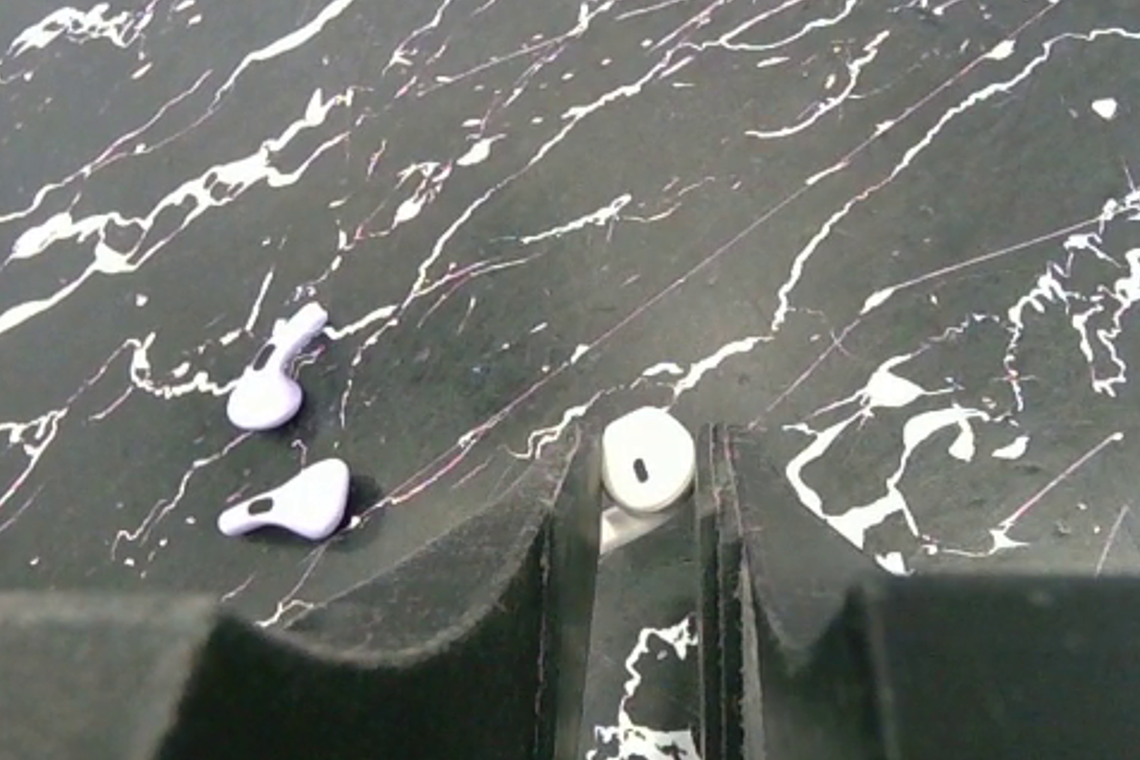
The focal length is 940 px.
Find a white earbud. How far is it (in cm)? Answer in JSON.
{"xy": [266, 397], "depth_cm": 20.8}
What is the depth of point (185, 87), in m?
0.293
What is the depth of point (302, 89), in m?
0.273
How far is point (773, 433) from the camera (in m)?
0.179
